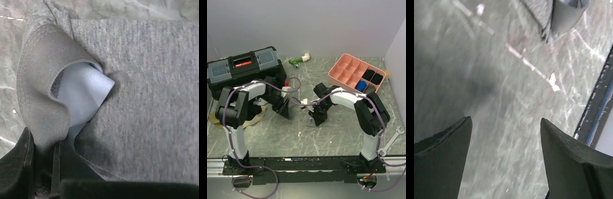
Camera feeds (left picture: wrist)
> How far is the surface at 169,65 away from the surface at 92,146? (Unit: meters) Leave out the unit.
0.057
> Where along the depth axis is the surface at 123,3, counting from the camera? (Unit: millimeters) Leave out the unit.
125
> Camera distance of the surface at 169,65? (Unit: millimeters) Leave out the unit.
127
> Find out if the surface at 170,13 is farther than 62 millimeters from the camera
yes
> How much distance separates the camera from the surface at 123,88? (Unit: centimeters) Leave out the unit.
13.2
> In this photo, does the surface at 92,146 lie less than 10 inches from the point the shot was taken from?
yes
